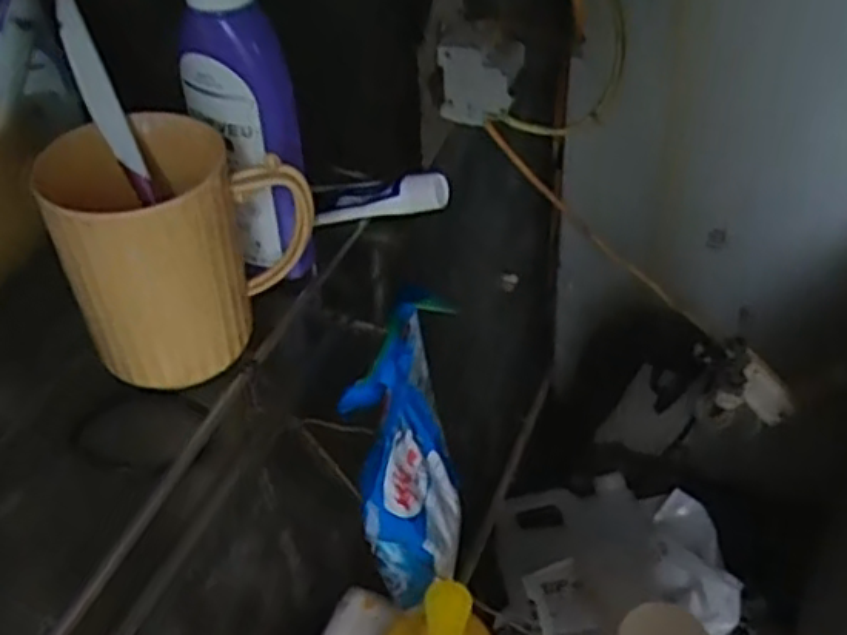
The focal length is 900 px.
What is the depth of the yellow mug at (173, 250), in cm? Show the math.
Edges: (38, 210), (313, 210)
Actual size ≈ 13.4 cm
Size in the image = 313 - 38 = 275 px
Distance = focal length × actual size / size in the image = 900 × 13.4 / 275 = 43.9 cm
